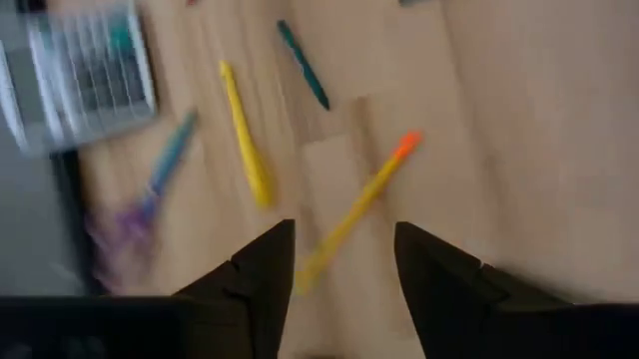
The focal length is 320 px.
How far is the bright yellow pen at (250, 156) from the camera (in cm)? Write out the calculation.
Real span ≈ 13.3 cm
Edge pixels: (219, 67), (267, 205)
Span in pixels = √((267 - 219)² + (205 - 67)²) = 146 px
Depth = focal length · real span / span in pixels = 320 · 13.3 / 146 = 29.2 cm
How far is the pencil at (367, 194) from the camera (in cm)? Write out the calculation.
Real span ≈ 17.1 cm
Edge pixels: (296, 291), (415, 131)
Span in pixels = √((415 - 296)² + (291 - 131)²) = 199 px
Depth = focal length · real span / span in pixels = 320 · 17.1 / 199 = 27.5 cm
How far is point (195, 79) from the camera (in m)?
0.31
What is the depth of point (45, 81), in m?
0.32
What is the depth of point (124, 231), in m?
0.33
